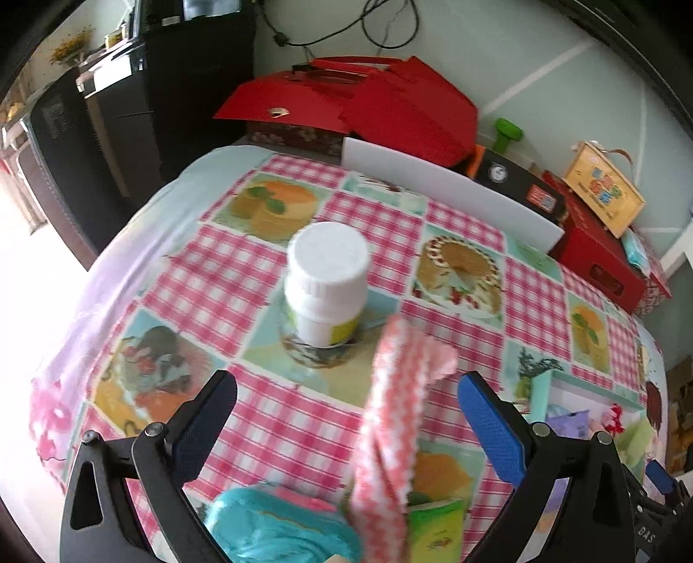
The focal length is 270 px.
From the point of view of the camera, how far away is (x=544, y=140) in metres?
0.421

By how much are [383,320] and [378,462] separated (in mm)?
128

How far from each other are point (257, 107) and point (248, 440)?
20.99 inches

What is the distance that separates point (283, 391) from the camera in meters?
0.199

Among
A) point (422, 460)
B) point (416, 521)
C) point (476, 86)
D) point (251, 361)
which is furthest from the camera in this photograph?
point (476, 86)

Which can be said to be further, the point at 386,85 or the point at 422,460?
the point at 386,85

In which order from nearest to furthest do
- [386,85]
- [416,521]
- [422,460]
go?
[416,521] < [422,460] < [386,85]

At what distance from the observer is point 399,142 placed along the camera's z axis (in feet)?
1.144

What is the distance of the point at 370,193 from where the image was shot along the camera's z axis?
32.9cm

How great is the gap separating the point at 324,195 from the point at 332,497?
0.322 m

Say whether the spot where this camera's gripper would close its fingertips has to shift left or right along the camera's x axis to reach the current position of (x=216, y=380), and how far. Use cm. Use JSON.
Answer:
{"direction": "left", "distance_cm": 5.0}

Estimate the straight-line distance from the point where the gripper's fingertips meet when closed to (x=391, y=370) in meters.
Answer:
0.063

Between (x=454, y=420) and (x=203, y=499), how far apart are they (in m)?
0.218

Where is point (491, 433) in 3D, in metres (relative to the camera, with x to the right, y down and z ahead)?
(0.052, 0.048, 0.075)

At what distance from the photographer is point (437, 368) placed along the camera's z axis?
0.196 meters

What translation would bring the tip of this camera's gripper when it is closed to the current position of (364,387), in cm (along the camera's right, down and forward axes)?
(1.6, 3.9, 7.8)

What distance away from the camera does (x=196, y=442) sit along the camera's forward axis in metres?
0.068

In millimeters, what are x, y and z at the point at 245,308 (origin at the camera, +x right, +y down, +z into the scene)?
(-91, 10, 231)

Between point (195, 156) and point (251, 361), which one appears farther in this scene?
point (195, 156)

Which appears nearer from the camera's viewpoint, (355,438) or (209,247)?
(355,438)

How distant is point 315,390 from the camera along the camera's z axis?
0.666ft

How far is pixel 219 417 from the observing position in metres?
0.086

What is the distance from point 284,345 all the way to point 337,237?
11.0 cm

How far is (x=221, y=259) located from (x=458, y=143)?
35.1 cm

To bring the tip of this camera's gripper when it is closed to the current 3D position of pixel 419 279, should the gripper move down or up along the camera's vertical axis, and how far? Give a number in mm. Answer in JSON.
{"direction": "up", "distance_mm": 54}

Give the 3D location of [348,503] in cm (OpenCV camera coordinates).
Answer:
(0.2, 15.5, 15.7)

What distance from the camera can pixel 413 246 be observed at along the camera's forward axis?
29.1 cm
